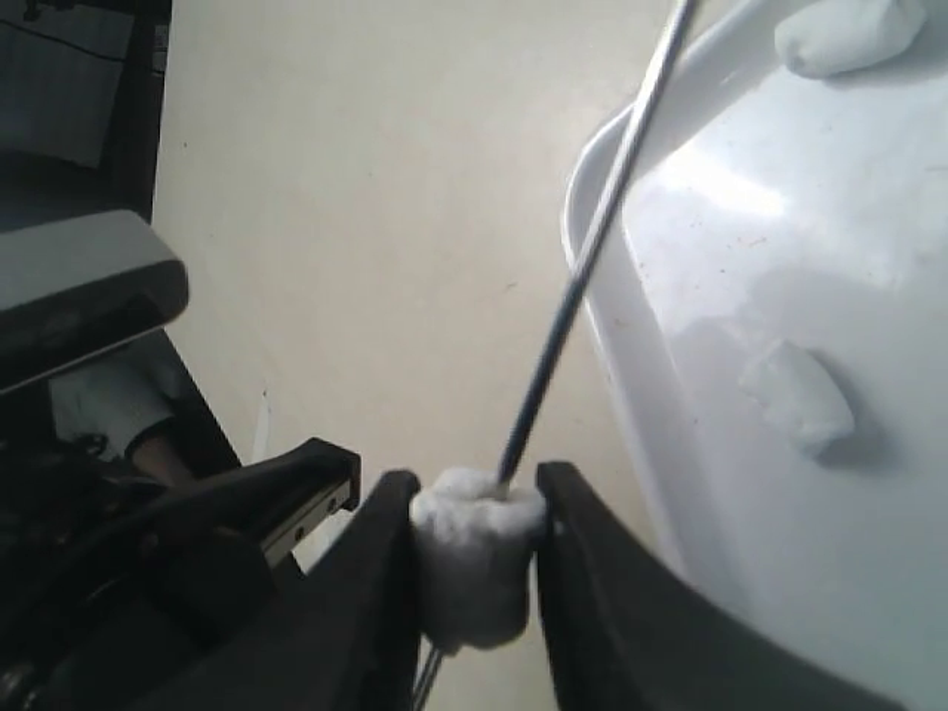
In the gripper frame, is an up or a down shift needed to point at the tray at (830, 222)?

up

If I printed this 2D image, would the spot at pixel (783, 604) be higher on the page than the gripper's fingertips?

no

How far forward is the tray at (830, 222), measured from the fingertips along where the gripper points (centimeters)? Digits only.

7.1

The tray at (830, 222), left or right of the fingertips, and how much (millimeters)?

right 84

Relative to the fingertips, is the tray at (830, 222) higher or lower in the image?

higher

